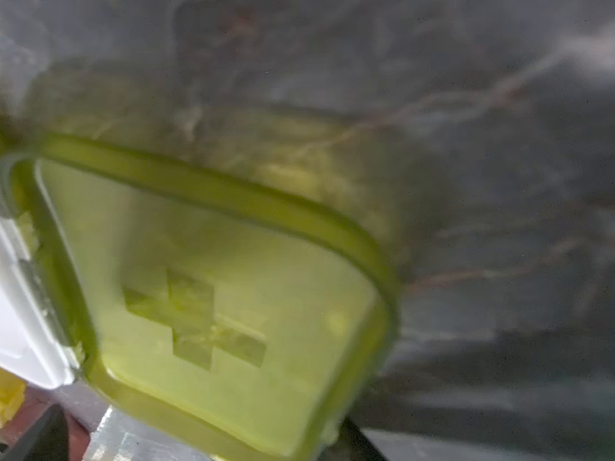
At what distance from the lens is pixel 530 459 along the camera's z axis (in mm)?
95

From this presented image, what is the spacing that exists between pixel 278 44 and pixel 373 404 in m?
0.078

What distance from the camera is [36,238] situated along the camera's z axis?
0.069 m

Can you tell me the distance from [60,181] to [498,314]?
77 millimetres

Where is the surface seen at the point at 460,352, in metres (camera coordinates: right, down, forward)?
(0.025, 0.020, 0.077)

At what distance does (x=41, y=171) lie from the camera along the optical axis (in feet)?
0.195

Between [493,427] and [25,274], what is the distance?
0.335ft

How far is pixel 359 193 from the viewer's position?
5.9 centimetres

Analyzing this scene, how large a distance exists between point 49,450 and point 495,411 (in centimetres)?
8.8

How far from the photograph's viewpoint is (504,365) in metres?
0.077

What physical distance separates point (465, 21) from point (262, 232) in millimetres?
35

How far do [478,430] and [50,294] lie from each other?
9.8 centimetres

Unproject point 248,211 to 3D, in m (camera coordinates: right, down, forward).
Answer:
(-0.010, -0.003, 0.059)

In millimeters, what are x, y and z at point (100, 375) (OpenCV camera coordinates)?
(-62, 42, 103)

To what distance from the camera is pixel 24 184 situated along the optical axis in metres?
0.062

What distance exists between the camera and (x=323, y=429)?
0.307 feet

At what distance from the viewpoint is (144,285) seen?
75 millimetres

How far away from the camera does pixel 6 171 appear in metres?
0.059

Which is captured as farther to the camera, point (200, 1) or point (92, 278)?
point (92, 278)

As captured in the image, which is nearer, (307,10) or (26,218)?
(307,10)
